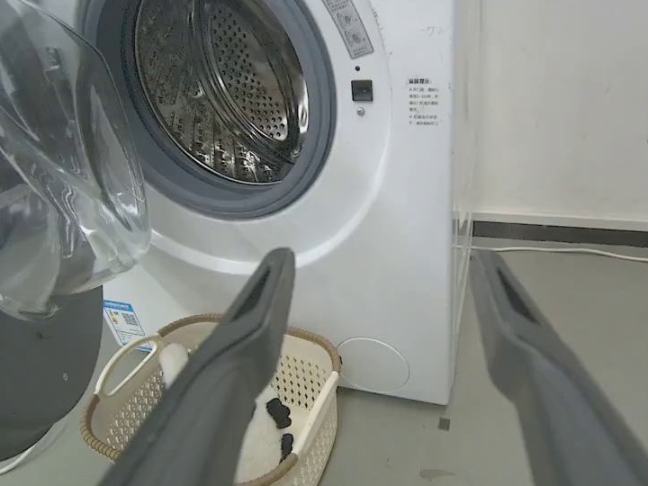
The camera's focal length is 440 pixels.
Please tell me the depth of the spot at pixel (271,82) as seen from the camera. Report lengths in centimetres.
It's about 86.3cm away.
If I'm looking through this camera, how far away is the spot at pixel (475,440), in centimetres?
Approximately 61.2cm.
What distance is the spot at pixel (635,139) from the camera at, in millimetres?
816mm from the camera.
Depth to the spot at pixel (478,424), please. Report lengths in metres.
Somewhere near 0.633m.
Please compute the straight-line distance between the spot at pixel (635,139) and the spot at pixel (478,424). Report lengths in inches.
~25.5in
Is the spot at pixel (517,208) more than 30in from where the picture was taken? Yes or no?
Yes
